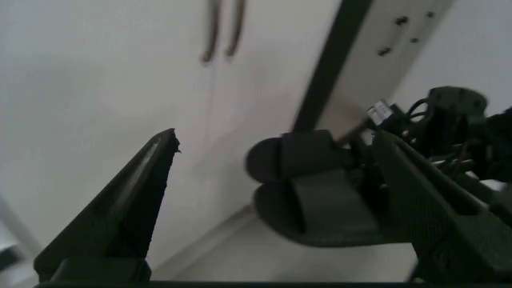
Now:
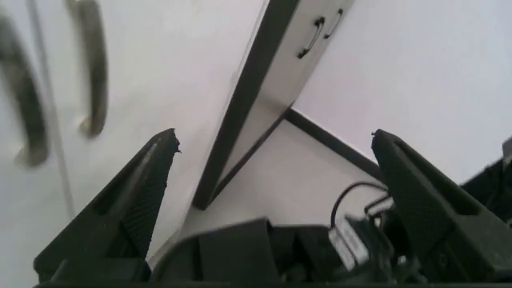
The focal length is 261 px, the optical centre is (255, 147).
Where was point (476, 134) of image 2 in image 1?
out of view
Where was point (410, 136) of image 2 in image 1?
out of view
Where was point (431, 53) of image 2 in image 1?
out of view
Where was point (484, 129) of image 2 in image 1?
out of view
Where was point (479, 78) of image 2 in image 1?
out of view
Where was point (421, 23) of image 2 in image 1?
out of view
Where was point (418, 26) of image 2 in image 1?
out of view
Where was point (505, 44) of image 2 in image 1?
out of view
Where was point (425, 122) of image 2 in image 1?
out of view
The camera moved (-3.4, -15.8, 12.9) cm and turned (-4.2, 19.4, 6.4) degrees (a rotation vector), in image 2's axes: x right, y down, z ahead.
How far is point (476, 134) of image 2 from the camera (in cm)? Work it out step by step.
Same point in image 1: out of view, so can't triangulate
Estimated depth ≈ 104.3 cm
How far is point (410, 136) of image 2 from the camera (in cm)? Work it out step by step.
Same point in image 1: out of view, so can't triangulate
Estimated depth ≈ 114.2 cm
